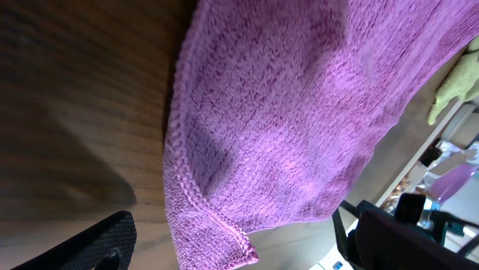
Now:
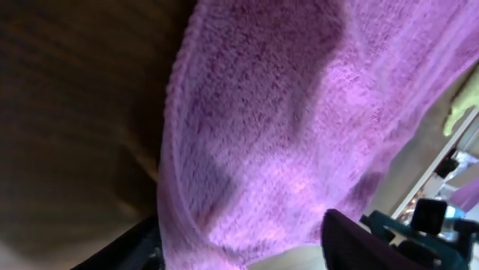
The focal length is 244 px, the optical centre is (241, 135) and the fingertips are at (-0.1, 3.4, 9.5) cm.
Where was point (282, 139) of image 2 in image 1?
[275, 118]
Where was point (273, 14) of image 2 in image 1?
[270, 1]
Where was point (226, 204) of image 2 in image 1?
[222, 177]
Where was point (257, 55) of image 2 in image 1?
[254, 39]
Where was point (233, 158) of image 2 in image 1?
[231, 133]
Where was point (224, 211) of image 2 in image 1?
[221, 183]
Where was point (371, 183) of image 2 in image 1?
[356, 166]
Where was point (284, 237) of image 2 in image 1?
[275, 213]
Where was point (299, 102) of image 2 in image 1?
[291, 84]
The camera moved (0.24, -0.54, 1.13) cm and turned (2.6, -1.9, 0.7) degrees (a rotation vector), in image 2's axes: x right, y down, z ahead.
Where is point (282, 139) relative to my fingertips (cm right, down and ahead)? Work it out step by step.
Match in image 1: (275, 118)
Lens distortion: small
Corrected for the turn = (275, 118) rotated by (-2.6, 1.9, -0.7) degrees = (283, 129)
Disparity in y = 129 - 139 = -10 px
Pixels from centre = 129 - 135 = -6 px
Depth = (focal length * move down - pixels from centre * move ahead) / disparity = (244 * (-0.54) - (-6) * 1.13) / (-10) = (-131.76 - (-6.78)) / (-10) = -124.98 / (-10) = 12.5 cm
Right of the camera = (x - centre x) * depth / focal length = (282 - 241) * 12.5 / 244 = 2.1 cm
Down from the camera = (y - centre y) * depth / focal length = (139 - 135) * 12.5 / 244 = 0.2 cm
From the fingertips = (right, down, depth) - fingertips = (2.1, 0.2, 12.5) - (-0.1, 3.4, 9.5) = (2.2, -3.2, 3.0) cm
Between the fingers? no
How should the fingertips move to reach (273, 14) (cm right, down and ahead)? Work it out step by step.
Match in image 1: (270, 1)
Lens distortion: small
Corrected for the turn = (270, 1) rotated by (-2.6, 1.9, -0.7) degrees = (276, 14)
Disparity in x = 276 - 273 = 3 px, too small to triangulate
Estimated depth: about 7.9 cm
Right of the camera = (x - centre x) * depth / focal length = (273 - 241) * 7.9 / 244 = 1.0 cm
Down from the camera = (y - centre y) * depth / focal length = (14 - 135) * 7.9 / 244 = -3.9 cm
From the fingertips = (right, down, depth) - fingertips = (1.0, -3.9, 7.9) - (-0.1, 3.4, 9.5) = (1.1, -7.3, -1.6) cm
Between the fingers? no
